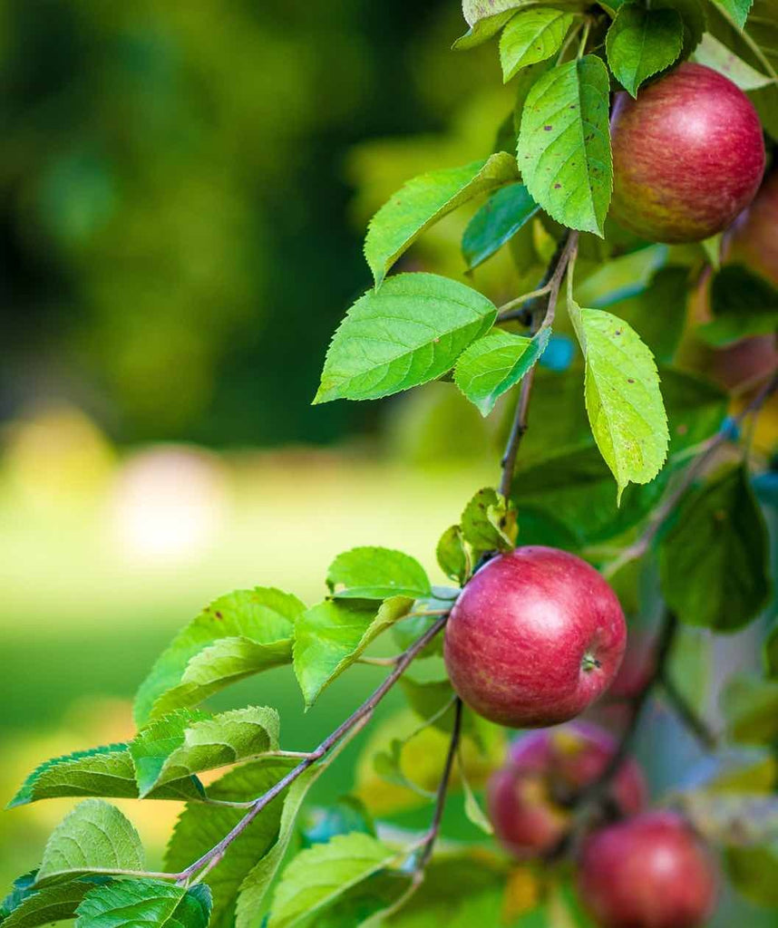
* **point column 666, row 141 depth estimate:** 76.6cm
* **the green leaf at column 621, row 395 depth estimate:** 72.2cm
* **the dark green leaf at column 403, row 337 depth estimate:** 74.1cm
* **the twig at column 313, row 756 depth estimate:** 74.3cm
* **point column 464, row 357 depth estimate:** 72.5cm
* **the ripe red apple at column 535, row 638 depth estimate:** 76.4cm
